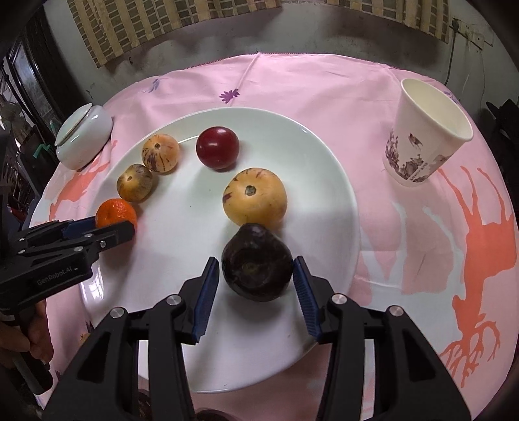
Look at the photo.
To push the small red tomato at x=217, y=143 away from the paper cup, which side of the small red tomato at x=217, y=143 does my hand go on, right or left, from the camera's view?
Right.
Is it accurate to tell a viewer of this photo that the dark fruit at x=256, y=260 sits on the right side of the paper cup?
No.
